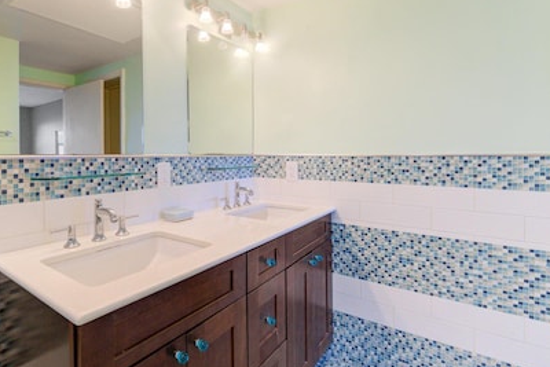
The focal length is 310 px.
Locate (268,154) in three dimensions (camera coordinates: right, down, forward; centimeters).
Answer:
(-8, -22, 229)

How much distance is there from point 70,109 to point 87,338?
0.90 m

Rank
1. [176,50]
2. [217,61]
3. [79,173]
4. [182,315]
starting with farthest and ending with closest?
[217,61] > [176,50] > [79,173] > [182,315]

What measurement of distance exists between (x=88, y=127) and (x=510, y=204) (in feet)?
6.38

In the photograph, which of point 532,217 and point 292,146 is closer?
point 532,217

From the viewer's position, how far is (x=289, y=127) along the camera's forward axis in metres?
2.20

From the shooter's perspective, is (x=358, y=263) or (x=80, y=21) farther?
(x=358, y=263)

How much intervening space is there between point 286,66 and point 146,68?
1041 mm

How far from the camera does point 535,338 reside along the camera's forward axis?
5.62ft

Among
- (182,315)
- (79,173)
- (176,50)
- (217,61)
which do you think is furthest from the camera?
(217,61)

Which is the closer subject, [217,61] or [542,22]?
[542,22]

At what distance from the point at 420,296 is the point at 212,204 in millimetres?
1242

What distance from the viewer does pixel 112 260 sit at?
1.12 m

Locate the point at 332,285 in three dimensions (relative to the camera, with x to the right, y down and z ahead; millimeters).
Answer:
(313, 625, 2087)

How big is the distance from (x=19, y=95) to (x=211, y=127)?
108cm

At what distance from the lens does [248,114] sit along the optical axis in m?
2.28

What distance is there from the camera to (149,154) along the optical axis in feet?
4.82

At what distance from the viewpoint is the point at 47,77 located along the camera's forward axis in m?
1.05

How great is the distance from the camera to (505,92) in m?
1.70

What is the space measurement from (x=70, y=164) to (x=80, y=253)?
1.18 feet

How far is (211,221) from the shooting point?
155cm

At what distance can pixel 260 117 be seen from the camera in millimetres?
2300

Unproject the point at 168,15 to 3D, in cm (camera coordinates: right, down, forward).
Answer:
(-58, -90, 155)
